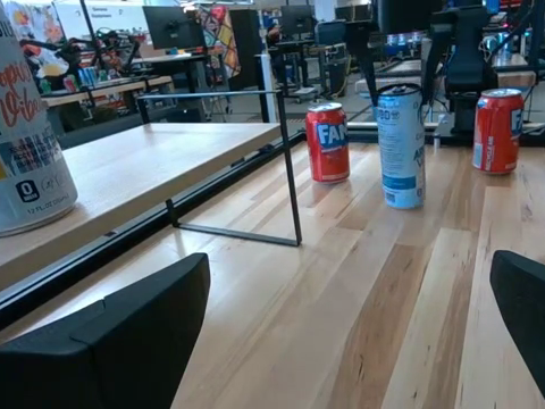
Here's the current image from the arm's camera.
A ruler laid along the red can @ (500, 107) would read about 13 centimetres.
